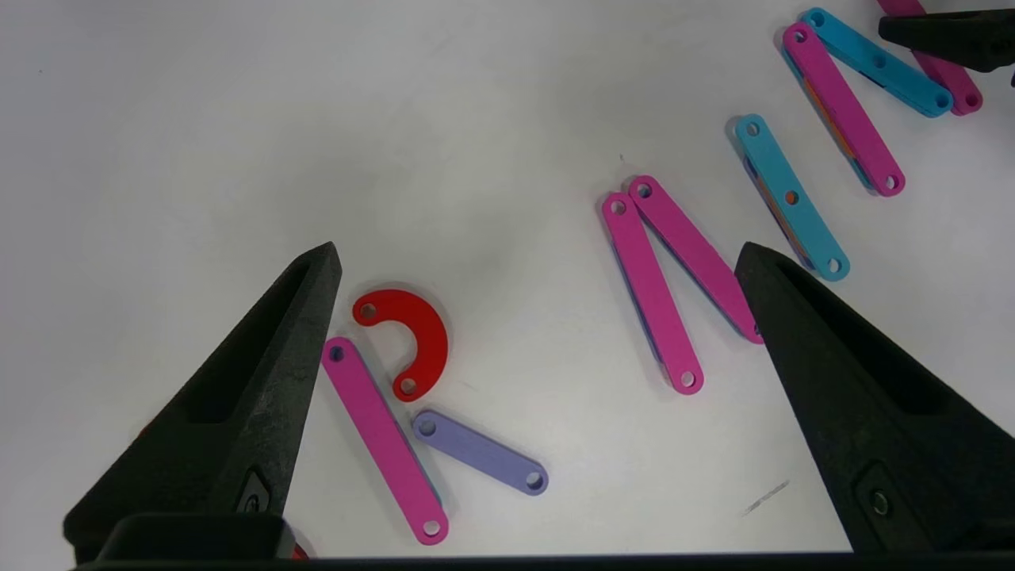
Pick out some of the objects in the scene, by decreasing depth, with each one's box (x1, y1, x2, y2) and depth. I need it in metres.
1. pink plastic bar: [878, 0, 983, 116], 0.346 m
2. pink plastic bar: [783, 22, 906, 197], 0.328 m
3. pink plastic bar: [628, 175, 764, 344], 0.313 m
4. pink plastic bar: [602, 193, 704, 395], 0.309 m
5. red curved link: [352, 289, 448, 402], 0.307 m
6. purple plastic bar: [412, 410, 549, 496], 0.301 m
7. pink plastic bar: [321, 337, 448, 545], 0.291 m

